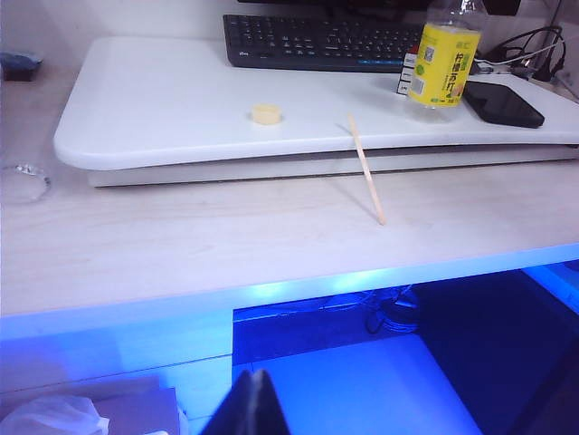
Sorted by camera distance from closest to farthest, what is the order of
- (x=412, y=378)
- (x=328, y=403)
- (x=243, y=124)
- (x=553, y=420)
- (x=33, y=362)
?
(x=243, y=124)
(x=33, y=362)
(x=553, y=420)
(x=328, y=403)
(x=412, y=378)

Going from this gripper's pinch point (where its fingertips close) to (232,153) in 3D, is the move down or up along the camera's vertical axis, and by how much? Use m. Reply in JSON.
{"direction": "up", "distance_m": 0.105}

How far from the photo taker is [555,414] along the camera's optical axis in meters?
0.84

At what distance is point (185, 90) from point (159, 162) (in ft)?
0.60

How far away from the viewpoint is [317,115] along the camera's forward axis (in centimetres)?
51.5

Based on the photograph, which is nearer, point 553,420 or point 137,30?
point 137,30

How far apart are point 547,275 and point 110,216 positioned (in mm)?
811

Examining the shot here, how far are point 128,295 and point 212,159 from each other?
163mm

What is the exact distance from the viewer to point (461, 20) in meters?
0.47

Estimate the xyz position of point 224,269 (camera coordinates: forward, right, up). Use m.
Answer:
(0.355, -0.063, -0.044)

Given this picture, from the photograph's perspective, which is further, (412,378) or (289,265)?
(412,378)

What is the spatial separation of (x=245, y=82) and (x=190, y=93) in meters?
0.10

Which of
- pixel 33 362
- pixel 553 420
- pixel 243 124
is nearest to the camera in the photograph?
pixel 243 124

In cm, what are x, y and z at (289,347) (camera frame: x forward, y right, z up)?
(120.7, -2.1, -37.8)

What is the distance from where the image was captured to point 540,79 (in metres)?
0.86

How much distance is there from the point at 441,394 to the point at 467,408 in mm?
73

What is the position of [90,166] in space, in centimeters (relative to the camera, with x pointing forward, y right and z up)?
(38.0, -19.1, 4.8)

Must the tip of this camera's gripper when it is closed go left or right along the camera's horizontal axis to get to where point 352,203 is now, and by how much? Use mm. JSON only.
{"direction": "right", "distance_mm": 71}

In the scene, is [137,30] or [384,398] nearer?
[137,30]

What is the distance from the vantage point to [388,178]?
1.700 feet

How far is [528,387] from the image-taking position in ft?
2.92

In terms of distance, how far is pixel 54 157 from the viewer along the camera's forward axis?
47.9 centimetres

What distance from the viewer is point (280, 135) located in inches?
17.85

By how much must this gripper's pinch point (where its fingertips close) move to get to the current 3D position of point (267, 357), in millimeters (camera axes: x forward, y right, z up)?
(1078, -76, -358)

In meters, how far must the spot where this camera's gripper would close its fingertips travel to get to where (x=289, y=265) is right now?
0.27

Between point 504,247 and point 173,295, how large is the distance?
32.5 cm

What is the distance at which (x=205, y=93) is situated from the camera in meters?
0.54
